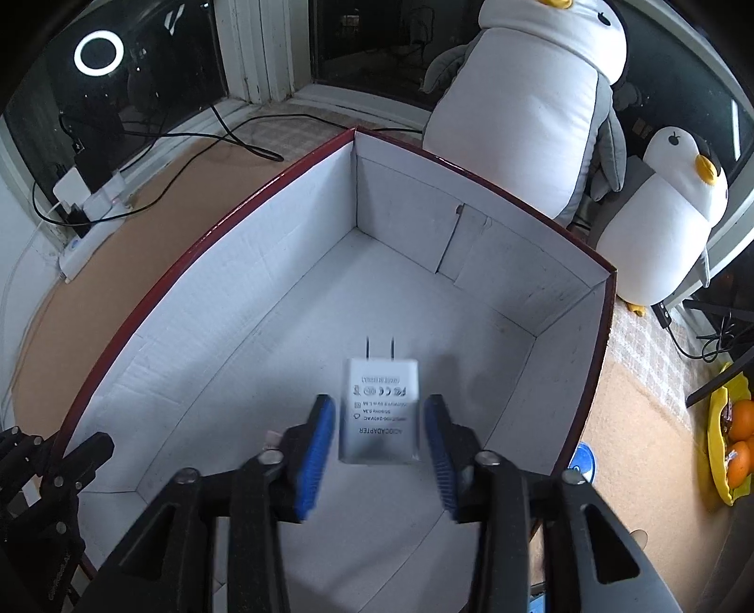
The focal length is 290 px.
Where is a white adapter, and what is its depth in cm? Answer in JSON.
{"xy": [379, 410], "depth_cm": 10.9}
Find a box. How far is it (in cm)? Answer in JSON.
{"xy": [212, 302], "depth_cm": 14.8}
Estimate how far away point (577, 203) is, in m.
0.221
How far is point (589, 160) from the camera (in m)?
0.180
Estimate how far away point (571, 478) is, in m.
0.062
